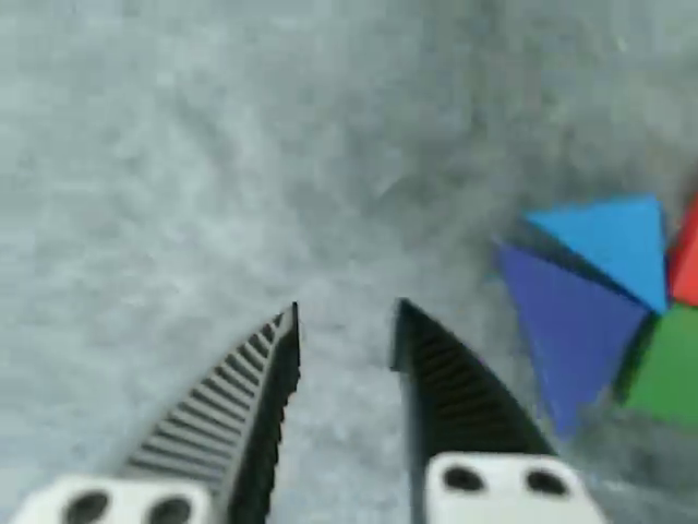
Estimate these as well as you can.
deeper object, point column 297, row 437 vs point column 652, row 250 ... Point column 297, row 437.
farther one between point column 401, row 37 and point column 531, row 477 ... Point column 401, row 37.
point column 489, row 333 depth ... 14.9 centimetres.
